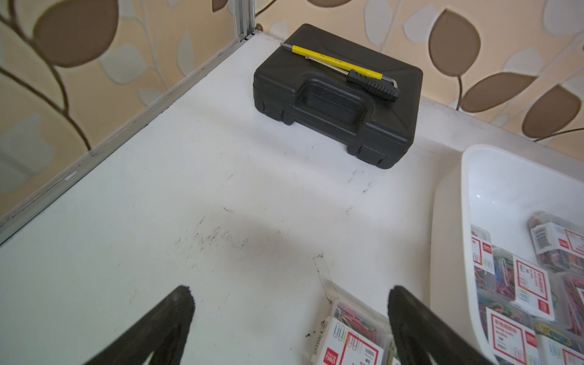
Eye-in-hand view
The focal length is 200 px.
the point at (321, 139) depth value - 32.1 cm
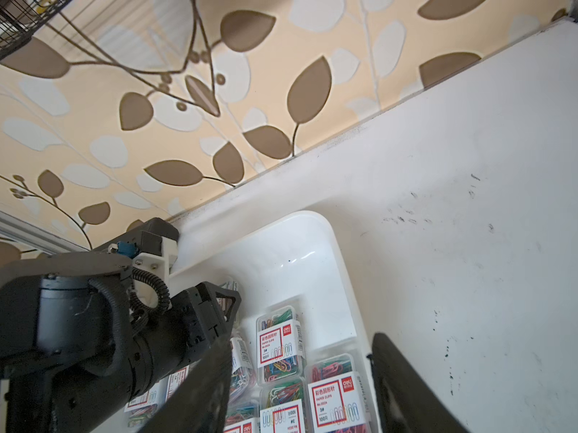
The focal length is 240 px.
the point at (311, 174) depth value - 44.7 cm
